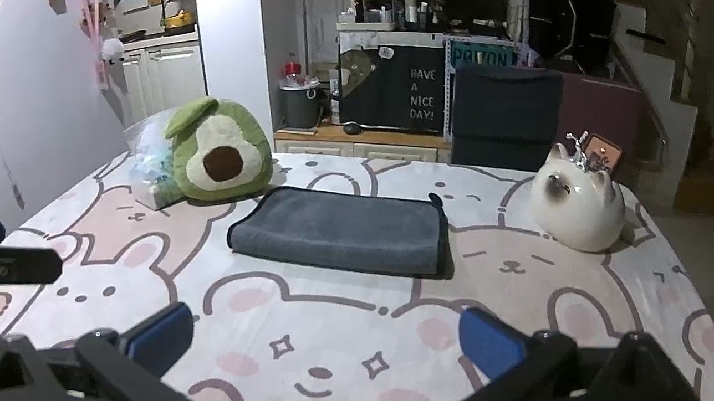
If the arms must not cross, with one working from the image's left and the other from its right, which object goes to the left arm, the white ceramic cat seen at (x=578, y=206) or the avocado plush?
the avocado plush
With pixel x increasing to the right, is the avocado plush's x-coordinate minus the image centre's x negative or positive?
negative
Laying a cloth over one half of the frame, left or right, which half leaves the white ceramic cat uncovered?
left
